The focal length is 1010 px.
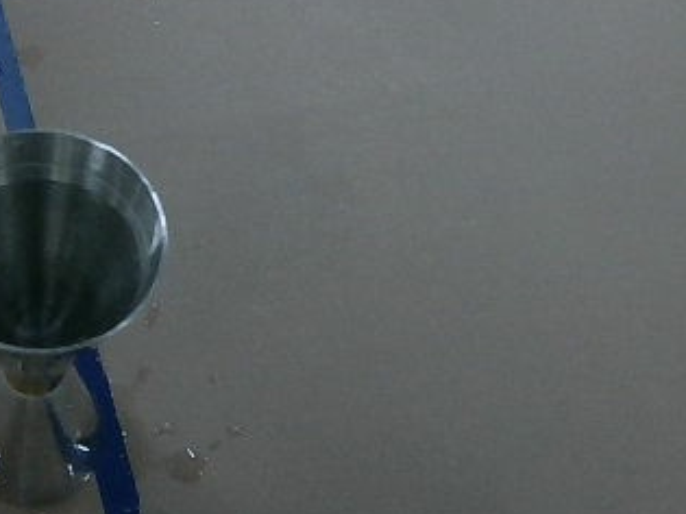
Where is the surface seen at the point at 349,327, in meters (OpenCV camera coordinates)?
(0.002, 0.022, 0.327)

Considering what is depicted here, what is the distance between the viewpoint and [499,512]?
0.311 metres

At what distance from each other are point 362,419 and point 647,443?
92mm

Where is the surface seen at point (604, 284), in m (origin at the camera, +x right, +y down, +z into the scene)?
(0.088, 0.009, 0.362)

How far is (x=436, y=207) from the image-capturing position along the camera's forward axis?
0.359 metres

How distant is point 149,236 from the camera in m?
0.200

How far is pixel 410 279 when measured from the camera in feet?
1.121

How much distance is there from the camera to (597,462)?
328 mm

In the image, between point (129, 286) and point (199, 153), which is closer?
point (129, 286)

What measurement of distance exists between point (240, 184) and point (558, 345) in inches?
4.59

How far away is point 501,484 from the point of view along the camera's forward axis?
31.5cm

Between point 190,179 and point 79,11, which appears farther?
point 79,11

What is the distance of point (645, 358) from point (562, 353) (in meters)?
0.029

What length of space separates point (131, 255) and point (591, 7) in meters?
0.289

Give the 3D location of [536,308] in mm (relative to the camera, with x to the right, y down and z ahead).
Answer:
(64, 16, 350)

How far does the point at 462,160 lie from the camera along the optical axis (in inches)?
14.68

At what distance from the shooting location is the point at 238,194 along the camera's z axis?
1.114 ft

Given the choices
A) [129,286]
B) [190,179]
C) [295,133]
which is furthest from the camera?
[295,133]

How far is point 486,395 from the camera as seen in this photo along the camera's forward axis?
0.329m

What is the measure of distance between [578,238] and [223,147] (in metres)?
0.129

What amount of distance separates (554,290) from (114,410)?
15.4 cm

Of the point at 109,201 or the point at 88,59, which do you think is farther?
the point at 88,59

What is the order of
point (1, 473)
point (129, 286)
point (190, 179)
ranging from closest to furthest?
point (129, 286) → point (1, 473) → point (190, 179)
